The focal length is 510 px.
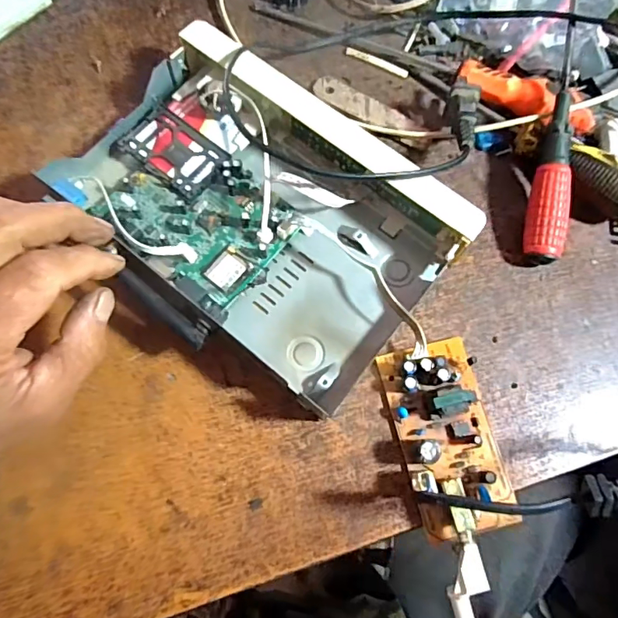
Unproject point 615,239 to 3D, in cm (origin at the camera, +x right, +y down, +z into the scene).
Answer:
(19.3, -4.4, 32.0)

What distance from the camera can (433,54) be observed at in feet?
1.19

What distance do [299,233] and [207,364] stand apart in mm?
98

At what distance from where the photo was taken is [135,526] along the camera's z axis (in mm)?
266

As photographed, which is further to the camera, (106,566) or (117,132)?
(117,132)

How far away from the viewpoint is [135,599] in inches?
10.09

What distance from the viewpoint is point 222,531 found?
0.27 meters

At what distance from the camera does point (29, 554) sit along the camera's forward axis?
0.26 metres

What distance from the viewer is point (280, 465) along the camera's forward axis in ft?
0.91

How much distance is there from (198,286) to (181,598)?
0.16m

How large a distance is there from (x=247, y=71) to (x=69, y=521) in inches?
10.80

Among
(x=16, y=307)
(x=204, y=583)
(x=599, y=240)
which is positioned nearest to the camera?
(x=16, y=307)

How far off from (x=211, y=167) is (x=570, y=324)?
241 mm

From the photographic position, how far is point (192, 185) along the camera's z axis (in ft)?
1.04

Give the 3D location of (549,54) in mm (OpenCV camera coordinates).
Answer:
(163, -173, 343)

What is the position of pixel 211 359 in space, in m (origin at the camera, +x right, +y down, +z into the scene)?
(-0.056, 0.029, 0.293)

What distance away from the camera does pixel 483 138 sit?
33.9 centimetres

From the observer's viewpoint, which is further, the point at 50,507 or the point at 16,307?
the point at 50,507

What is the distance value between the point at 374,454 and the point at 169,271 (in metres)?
0.16

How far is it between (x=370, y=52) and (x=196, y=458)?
29.9 cm

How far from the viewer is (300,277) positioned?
12.18 inches

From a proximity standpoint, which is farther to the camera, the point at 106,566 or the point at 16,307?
the point at 106,566

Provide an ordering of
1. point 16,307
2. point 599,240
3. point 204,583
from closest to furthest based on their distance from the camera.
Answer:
point 16,307 → point 204,583 → point 599,240
